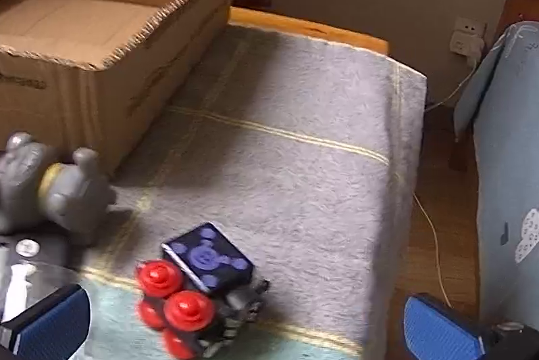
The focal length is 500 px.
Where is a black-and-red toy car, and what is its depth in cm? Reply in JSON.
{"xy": [198, 294], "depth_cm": 21.1}
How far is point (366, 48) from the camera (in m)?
0.47
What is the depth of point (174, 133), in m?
0.34
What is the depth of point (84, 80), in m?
0.25
